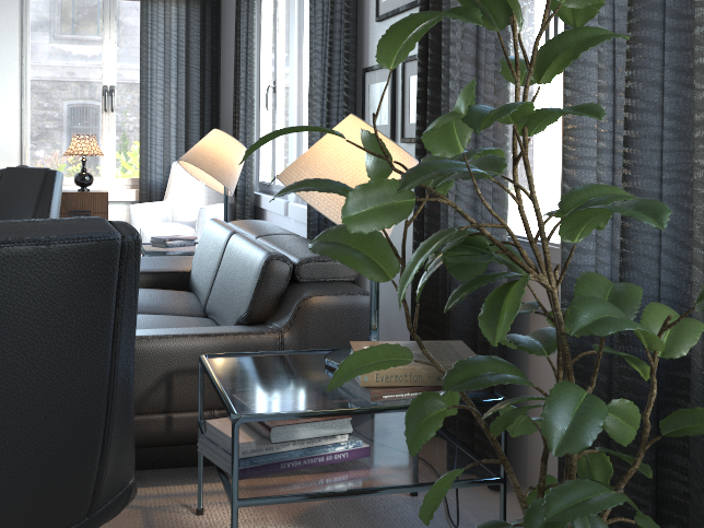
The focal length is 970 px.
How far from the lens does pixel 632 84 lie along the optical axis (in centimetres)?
192

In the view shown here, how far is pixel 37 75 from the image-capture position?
6.93 metres

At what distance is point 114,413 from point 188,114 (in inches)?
219

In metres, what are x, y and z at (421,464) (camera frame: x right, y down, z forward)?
(0.15, 0.44, 2.21)

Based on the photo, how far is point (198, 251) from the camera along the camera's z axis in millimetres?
4139

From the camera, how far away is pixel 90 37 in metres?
6.99

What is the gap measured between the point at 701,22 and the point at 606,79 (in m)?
0.32

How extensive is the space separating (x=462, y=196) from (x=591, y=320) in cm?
149

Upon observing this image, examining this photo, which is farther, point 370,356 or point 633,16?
point 633,16

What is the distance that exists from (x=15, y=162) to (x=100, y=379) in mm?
5685

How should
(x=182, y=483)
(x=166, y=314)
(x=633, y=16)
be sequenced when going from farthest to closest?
(x=166, y=314)
(x=182, y=483)
(x=633, y=16)

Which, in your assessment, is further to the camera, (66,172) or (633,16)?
(66,172)

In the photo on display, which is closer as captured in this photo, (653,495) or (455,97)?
(653,495)

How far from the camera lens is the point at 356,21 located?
418 centimetres

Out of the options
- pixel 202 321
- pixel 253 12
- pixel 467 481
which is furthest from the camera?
pixel 253 12

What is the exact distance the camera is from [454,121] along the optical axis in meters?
1.28

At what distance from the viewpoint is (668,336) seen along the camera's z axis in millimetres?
1476

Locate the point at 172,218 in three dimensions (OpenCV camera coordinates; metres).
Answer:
(-1.31, -0.34, 7.05)

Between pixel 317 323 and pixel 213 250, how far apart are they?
1169 mm

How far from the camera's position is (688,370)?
74.9 inches

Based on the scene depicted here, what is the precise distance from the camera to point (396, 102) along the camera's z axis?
378cm

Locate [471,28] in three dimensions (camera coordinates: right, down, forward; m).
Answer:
(0.34, -0.66, 2.70)

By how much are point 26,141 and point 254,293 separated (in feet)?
15.3
